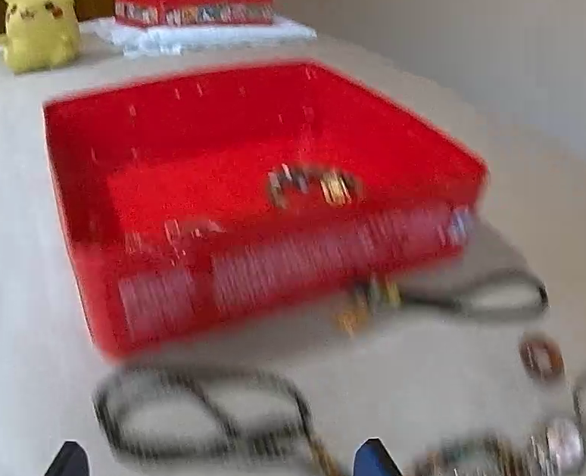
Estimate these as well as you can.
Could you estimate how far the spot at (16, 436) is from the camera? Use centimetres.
The spot at (16, 436) sits about 16.7 centimetres away.
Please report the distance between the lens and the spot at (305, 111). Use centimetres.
Looks like 44.2 centimetres.
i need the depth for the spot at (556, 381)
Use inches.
8.9 inches.
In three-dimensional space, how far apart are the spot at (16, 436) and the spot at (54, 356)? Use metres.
It comes to 0.049 metres.
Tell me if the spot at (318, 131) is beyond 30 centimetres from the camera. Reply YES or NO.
YES
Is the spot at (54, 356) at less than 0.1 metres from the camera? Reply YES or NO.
NO
